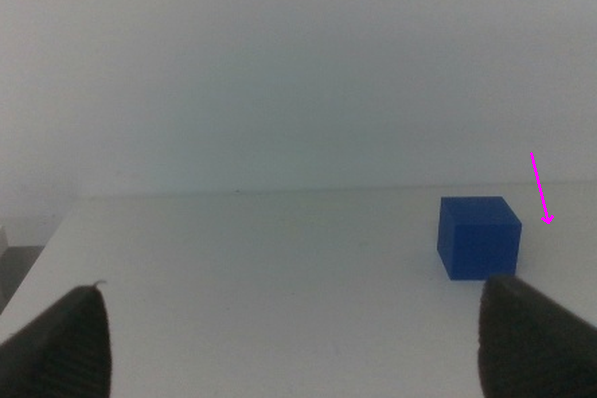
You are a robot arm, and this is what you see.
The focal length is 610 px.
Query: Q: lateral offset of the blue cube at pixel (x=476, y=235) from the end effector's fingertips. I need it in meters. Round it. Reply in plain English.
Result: I'd say 0.15m to the right.
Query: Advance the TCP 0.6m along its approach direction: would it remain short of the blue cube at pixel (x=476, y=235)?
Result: no
